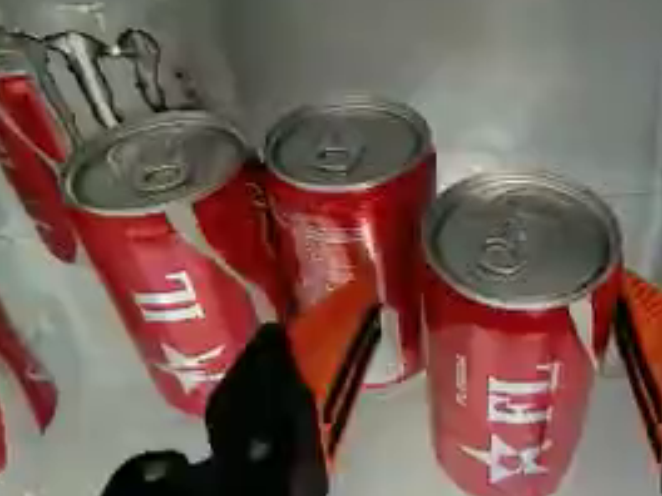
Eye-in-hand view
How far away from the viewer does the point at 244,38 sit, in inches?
11.9 in
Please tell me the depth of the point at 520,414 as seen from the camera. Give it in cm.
16.4 cm
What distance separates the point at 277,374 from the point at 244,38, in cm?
21.2 cm
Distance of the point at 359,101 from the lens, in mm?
202 mm
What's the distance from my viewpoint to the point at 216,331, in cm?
21.4 cm
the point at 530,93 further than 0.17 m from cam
yes
